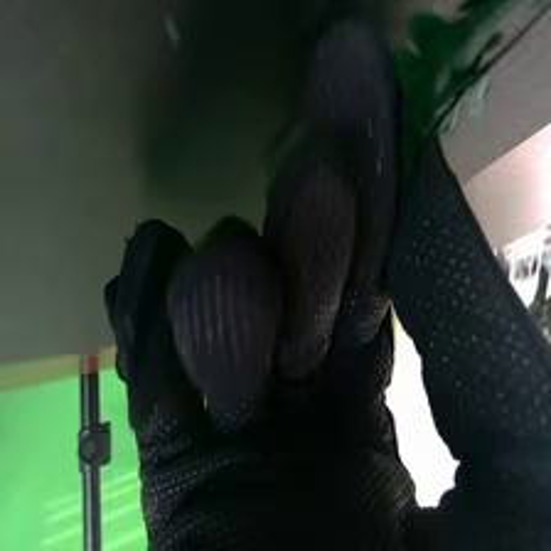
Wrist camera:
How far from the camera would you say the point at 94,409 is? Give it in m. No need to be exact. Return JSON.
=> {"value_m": 0.37}
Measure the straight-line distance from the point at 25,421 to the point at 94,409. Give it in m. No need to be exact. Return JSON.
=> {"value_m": 0.84}
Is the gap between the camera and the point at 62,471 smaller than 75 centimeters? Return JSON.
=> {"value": false}
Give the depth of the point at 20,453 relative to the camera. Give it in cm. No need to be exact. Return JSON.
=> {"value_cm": 91}
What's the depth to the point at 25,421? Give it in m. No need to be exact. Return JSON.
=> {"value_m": 0.93}
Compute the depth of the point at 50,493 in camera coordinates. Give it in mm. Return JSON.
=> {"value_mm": 934}
